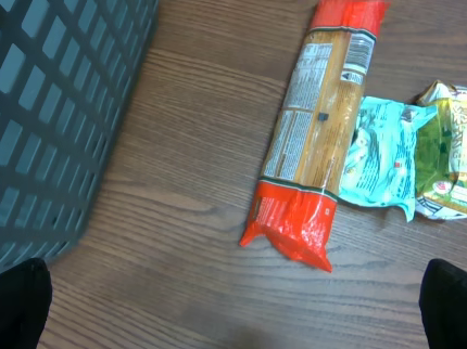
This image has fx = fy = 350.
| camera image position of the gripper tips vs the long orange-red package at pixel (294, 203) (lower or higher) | lower |
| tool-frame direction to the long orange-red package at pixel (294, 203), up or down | down |
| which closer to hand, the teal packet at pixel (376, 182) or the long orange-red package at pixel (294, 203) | the long orange-red package |
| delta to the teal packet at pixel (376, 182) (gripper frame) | right 14.1 cm, down 10.1 cm and forward 22.2 cm |
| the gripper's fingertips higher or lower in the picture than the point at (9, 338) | higher |
